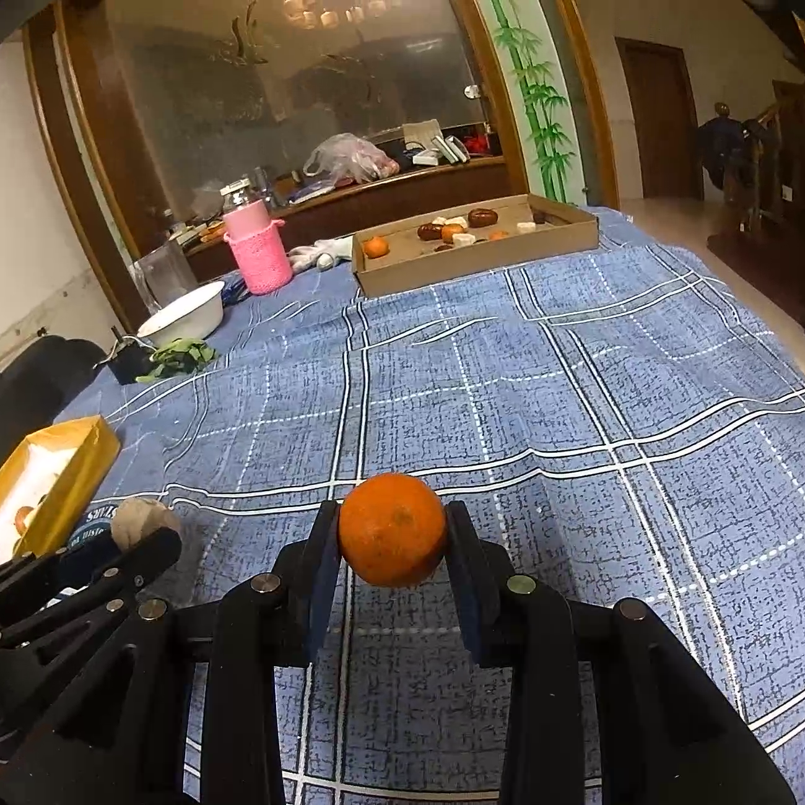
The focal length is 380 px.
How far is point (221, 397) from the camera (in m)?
0.315
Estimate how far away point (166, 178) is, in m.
1.018
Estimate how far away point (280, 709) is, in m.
0.116
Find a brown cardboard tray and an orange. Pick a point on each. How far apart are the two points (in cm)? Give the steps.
Brown cardboard tray: at (568, 230), depth ≈ 36.6 cm
Orange: at (392, 521), depth ≈ 9.8 cm
Gap in the image plane ≈ 31.5 cm
Depth gap = 36.6 - 9.8 = 26.8 cm
Straight-line distance = √(gap in the image plane² + depth gap²) = √(31.5² + 26.8²) = 41.4 cm
